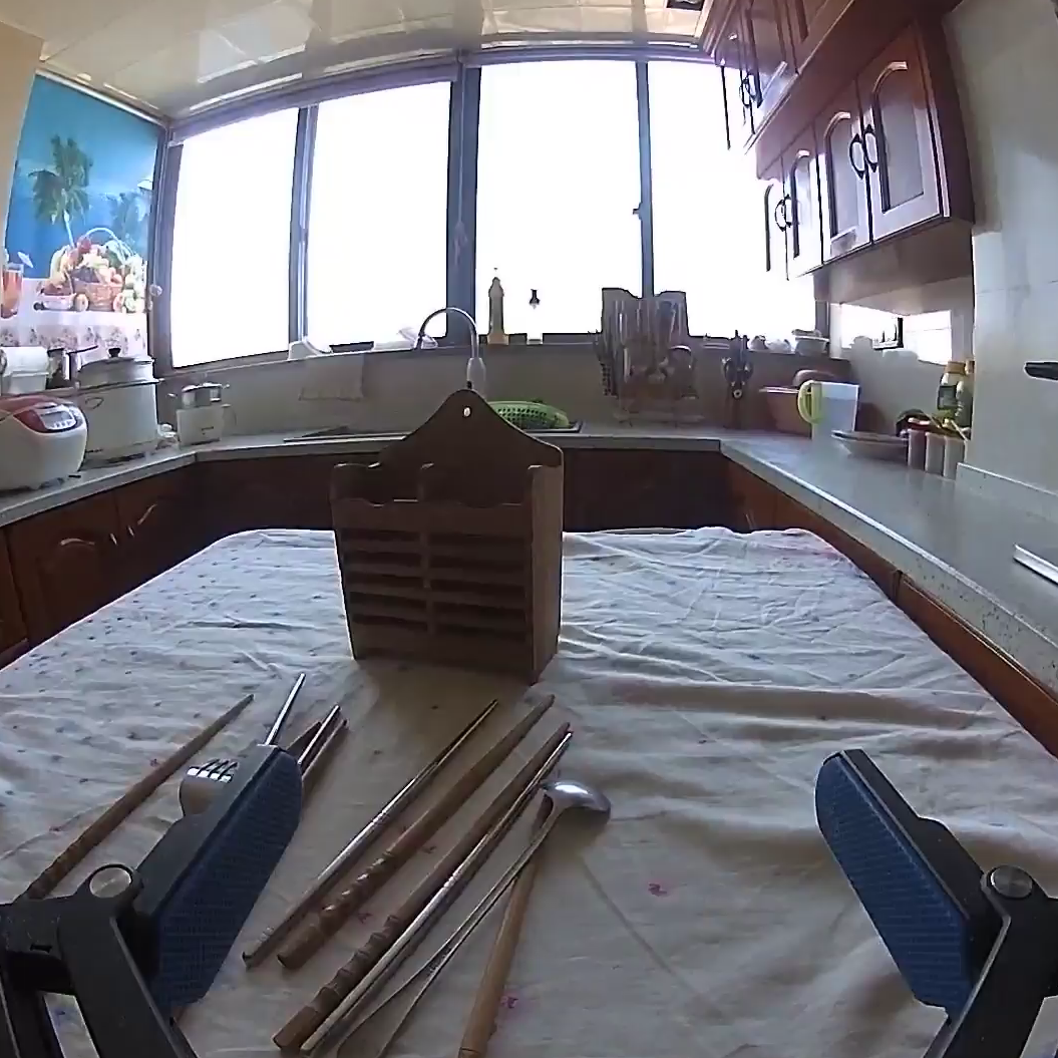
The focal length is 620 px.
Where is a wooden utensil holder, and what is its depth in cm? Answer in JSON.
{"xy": [447, 546], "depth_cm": 39.5}
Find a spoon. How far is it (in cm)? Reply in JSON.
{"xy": [571, 796], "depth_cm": 27.7}
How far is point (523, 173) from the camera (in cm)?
191.1
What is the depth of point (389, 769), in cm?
30.8
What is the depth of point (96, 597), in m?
1.123
